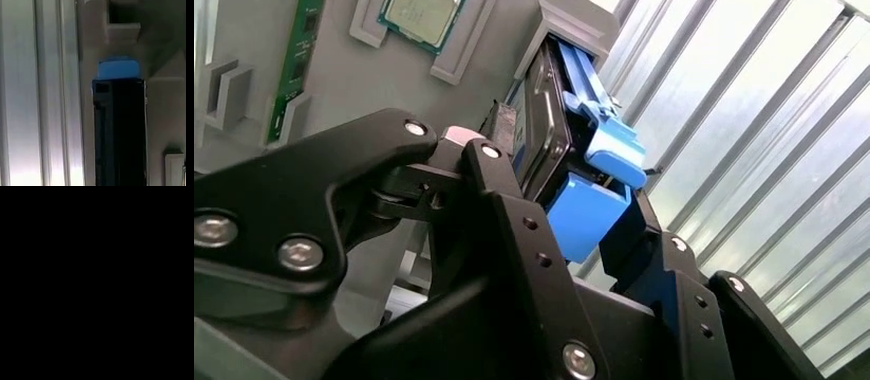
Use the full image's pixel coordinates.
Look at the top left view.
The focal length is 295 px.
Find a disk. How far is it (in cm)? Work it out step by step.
Pixel: (120, 146)
Opposite edges: (95, 171), (147, 171)
Size in the image = 147 - 95 = 52 px
Actual size ≈ 2.2 cm
Distance = focal length × actual size / size in the image = 295 × 2.2 / 52 = 12.5 cm
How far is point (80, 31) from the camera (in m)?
0.28
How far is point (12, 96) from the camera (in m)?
0.28
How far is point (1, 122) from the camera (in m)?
0.28
